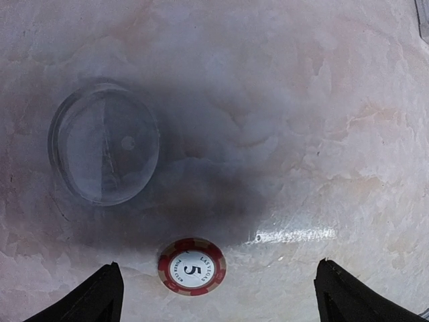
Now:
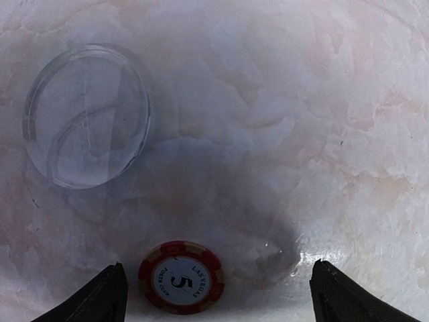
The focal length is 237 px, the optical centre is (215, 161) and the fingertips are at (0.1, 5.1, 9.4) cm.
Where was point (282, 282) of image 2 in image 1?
[271, 265]
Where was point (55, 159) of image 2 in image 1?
[81, 181]
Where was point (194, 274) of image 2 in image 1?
[202, 263]
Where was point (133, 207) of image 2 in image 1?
[151, 214]
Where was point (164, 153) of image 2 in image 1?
[173, 171]
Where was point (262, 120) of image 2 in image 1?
[251, 139]
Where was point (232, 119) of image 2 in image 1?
[227, 140]
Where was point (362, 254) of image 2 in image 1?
[337, 241]
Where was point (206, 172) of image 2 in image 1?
[208, 184]
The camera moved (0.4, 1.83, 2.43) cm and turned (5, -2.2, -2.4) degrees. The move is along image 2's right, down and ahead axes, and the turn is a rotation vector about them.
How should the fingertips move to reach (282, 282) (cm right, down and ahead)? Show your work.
Match in image 1: (271, 265)
Lens distortion: too large to triangulate
Depth by eye ≈ 10.5 cm
Right of the camera ≈ 3.4 cm
Down from the camera ≈ 6.0 cm
Offset = (right, down, depth) - fingertips = (3.4, 6.0, 10.5) - (0.1, 5.1, 9.4) = (3.3, 0.9, 1.1) cm
Between the fingers? maybe
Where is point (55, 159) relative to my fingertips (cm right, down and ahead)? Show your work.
Match in image 1: (81, 181)
Lens distortion: significant, but it mostly cancels in the depth
With the camera's turn undone = (81, 181) rotated by (-5, 2.2, 2.4) degrees = (90, 196)
Parallax in y = 196 - 159 = 37 px
Pixels from centre = 196 - 161 = 35 px
Depth = (focal length · move down - pixels from centre · move ahead) / parallax = (237 · 1.83 - 35 · 2.43) / 37 = (433.71 - 85.05) / 37 = 348.66 / 37 = 9.4 cm
Right of the camera ≈ -7.5 cm
Down from the camera ≈ -0.1 cm
Offset = (right, down, depth) - fingertips = (-7.5, -0.1, 9.4) - (0.1, 5.1, 9.4) = (-7.6, -5.2, 0.0) cm
Between the fingers? no
